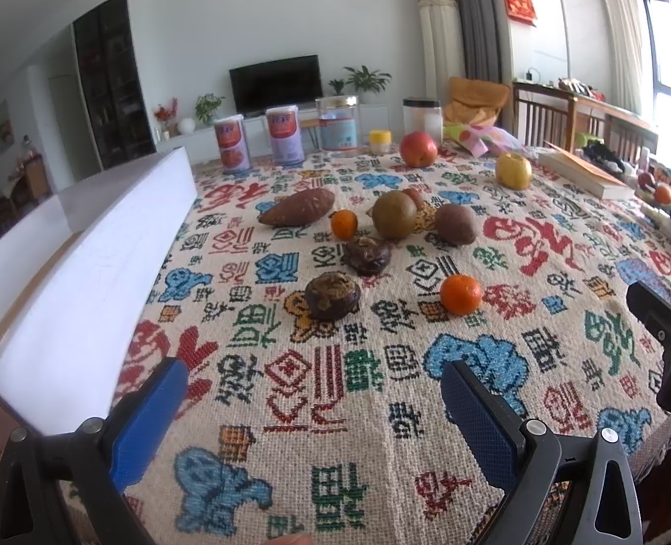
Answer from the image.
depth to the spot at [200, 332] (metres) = 0.230
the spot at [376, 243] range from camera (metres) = 0.275
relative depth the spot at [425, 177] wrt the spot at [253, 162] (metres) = -0.176
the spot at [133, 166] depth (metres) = 0.428
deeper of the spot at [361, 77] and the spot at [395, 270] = spot at [361, 77]
